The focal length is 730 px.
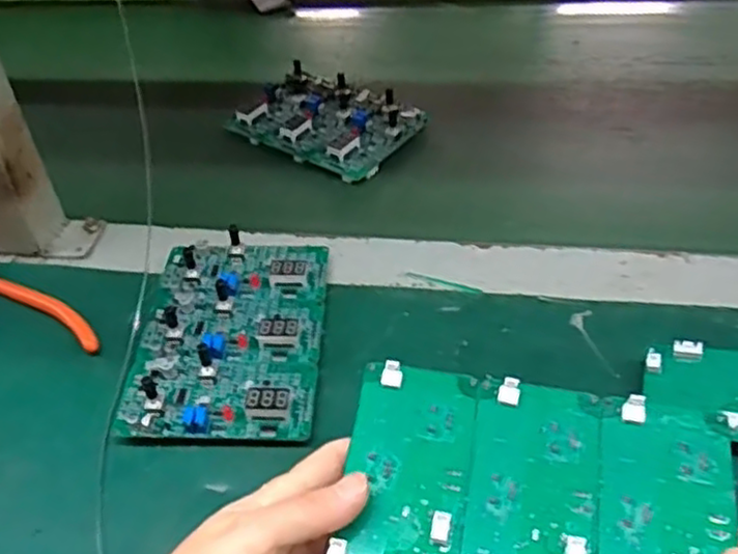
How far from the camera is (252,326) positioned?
1.395ft

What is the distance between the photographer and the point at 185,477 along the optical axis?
384mm

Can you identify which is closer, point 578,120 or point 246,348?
point 246,348

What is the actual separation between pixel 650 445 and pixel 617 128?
344 millimetres

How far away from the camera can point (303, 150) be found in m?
0.573

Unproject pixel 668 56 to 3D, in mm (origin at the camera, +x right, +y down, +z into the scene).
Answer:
(260, -192, 652)

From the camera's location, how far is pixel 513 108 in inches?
23.45

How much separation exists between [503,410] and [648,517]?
0.066 meters

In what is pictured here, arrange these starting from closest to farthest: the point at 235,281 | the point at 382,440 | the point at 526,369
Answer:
the point at 382,440 < the point at 526,369 < the point at 235,281

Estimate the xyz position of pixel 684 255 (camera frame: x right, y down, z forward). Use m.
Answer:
(0.195, -0.013, 0.464)

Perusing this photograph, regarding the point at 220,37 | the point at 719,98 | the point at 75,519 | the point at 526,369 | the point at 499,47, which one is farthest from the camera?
the point at 220,37

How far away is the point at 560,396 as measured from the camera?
310 millimetres

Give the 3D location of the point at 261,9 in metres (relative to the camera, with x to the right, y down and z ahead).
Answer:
(-0.115, -0.287, 0.783)

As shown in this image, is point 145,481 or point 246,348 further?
point 246,348

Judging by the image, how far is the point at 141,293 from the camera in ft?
1.435

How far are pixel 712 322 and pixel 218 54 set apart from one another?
52.7 centimetres

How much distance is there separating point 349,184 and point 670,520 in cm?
33.6

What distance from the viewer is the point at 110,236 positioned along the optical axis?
0.511m

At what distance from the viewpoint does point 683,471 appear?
0.952 feet

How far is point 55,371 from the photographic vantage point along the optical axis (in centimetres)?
42.3

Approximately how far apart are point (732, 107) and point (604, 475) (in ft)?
1.392

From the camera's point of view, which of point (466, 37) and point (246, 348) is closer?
point (246, 348)

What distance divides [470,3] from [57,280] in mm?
511
